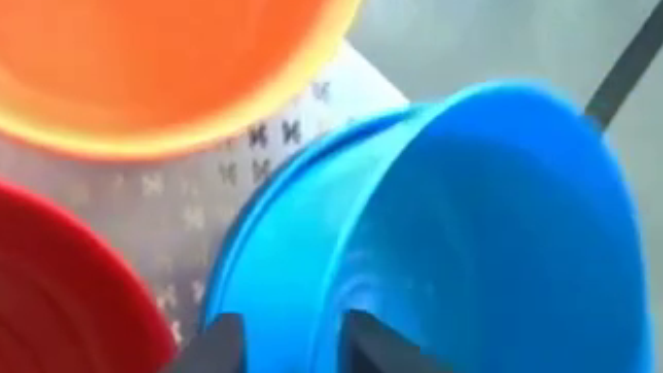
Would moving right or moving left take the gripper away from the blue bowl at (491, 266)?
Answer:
Left
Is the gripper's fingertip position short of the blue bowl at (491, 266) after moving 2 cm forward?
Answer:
Yes
